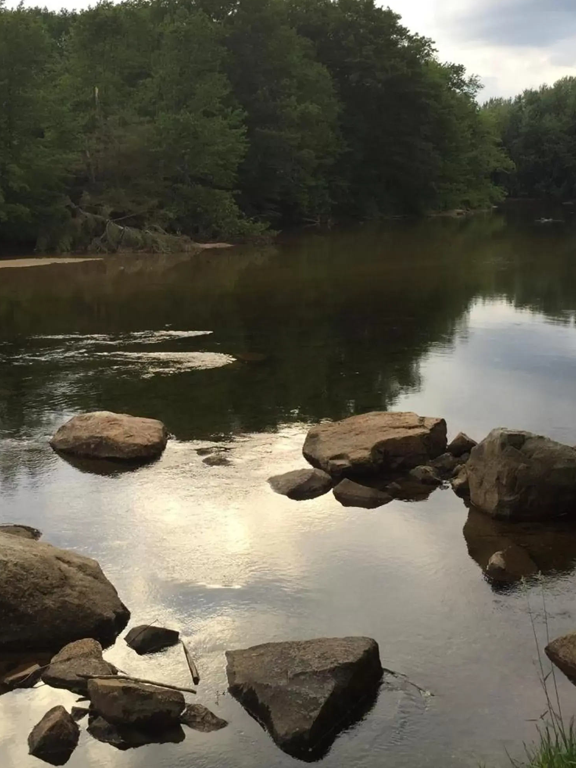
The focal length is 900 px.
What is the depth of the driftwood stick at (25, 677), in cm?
601.2
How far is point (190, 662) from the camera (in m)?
6.062
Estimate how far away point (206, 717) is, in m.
5.535
